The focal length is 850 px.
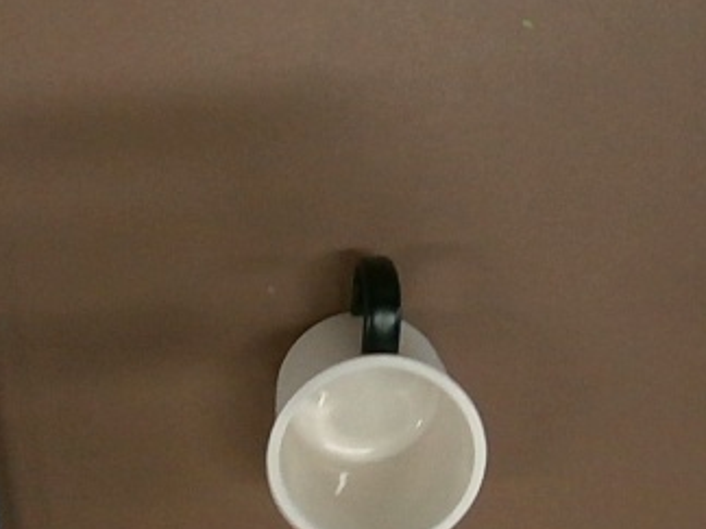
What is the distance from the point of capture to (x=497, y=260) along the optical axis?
1.417 feet

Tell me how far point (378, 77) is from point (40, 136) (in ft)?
0.541

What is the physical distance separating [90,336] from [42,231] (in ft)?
0.191

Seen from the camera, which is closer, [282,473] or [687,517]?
[282,473]

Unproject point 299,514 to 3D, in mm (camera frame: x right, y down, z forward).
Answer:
(-24, 112, 370)

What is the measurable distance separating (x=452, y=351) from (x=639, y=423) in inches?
4.37

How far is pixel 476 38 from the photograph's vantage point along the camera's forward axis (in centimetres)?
40.6

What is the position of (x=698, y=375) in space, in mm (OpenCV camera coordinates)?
(183, 59, 453)

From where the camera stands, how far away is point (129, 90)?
15.77 inches

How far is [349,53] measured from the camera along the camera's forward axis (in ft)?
1.325

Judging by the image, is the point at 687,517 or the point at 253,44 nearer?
the point at 253,44

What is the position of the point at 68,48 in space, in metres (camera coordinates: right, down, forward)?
(-0.134, -0.101, 0.394)

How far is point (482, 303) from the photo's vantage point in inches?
17.19

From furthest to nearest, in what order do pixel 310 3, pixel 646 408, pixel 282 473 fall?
pixel 646 408
pixel 310 3
pixel 282 473

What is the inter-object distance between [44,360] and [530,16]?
295 mm

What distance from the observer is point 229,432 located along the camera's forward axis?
444 millimetres

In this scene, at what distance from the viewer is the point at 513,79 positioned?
412 millimetres

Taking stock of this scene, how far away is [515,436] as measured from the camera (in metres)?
0.455

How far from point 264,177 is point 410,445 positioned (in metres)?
0.161

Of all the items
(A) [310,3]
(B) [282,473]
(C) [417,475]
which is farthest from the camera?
(C) [417,475]

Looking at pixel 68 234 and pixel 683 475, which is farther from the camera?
pixel 683 475

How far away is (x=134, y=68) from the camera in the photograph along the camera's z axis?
0.398m

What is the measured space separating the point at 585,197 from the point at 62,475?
30.9 cm
